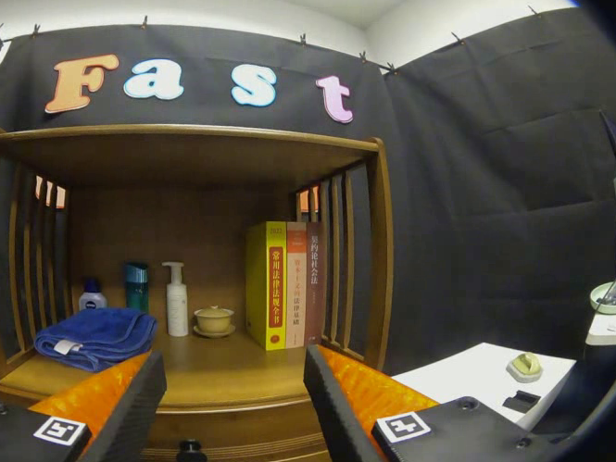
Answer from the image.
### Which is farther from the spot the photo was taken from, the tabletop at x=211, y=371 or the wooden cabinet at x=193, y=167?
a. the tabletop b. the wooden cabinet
b

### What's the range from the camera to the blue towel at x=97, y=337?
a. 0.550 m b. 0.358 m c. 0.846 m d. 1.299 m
b

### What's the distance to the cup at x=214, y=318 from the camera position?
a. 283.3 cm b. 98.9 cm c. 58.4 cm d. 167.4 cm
c

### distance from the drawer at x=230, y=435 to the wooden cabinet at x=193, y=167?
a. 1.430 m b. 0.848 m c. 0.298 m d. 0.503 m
d

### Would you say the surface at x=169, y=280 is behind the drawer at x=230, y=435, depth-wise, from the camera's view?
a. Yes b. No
a

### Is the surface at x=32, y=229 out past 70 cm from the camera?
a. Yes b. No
b

